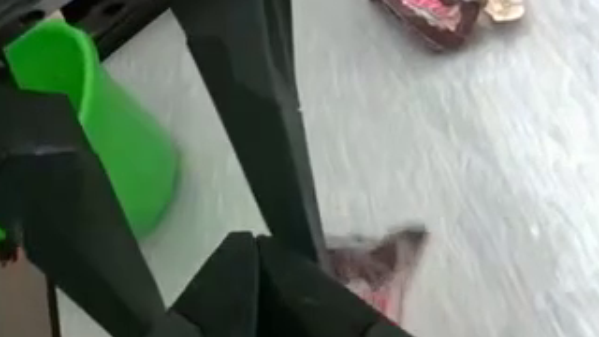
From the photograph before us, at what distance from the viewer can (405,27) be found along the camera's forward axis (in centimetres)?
43.5

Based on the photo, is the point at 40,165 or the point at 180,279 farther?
the point at 180,279

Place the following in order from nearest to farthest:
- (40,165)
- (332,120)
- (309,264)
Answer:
(309,264) < (40,165) < (332,120)

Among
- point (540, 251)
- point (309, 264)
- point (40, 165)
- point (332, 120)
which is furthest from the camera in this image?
point (332, 120)

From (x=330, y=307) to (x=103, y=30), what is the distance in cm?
56.8

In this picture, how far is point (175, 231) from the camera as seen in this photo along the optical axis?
0.471 meters

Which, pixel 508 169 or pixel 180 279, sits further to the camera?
pixel 180 279

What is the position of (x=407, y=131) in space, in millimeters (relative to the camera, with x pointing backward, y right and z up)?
(-407, 67, 24)

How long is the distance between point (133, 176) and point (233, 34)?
13.09 inches

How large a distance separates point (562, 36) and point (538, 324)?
0.166m

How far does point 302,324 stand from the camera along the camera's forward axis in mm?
77

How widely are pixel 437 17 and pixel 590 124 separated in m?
0.108

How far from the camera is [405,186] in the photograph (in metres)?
0.396

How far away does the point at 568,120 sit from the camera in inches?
14.28

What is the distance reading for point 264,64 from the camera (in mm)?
113

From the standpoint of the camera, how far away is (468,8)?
0.396 metres

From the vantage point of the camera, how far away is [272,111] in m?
0.115

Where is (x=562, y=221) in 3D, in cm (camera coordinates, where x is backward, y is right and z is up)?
(-34.7, 13.6, -2.8)

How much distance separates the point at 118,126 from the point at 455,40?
22.5cm

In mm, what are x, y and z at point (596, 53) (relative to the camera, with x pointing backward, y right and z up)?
(-368, 163, 65)

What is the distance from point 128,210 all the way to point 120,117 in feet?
0.237

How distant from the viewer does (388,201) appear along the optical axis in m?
0.398

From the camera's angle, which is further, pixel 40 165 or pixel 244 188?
pixel 244 188
